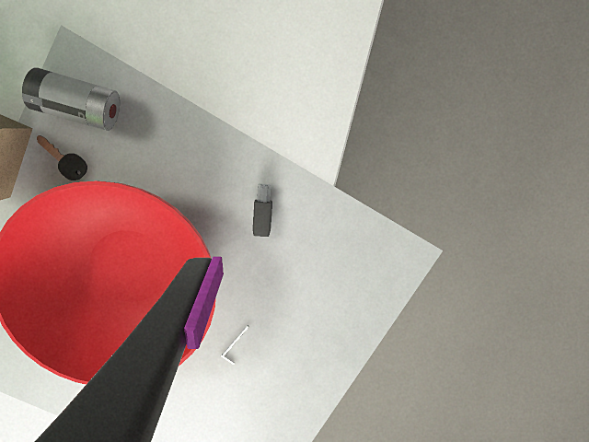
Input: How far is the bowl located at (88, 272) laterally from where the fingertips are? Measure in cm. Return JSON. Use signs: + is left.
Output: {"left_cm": 22.8}
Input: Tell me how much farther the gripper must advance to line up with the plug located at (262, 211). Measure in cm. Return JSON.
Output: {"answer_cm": 23.7}
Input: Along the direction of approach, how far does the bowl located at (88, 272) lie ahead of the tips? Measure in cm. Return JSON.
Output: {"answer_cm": 21.8}
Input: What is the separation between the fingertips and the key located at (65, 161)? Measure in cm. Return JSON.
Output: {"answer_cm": 34.3}
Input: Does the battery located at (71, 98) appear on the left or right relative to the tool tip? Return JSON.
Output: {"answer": "left"}
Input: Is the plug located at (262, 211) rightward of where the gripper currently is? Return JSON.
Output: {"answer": false}
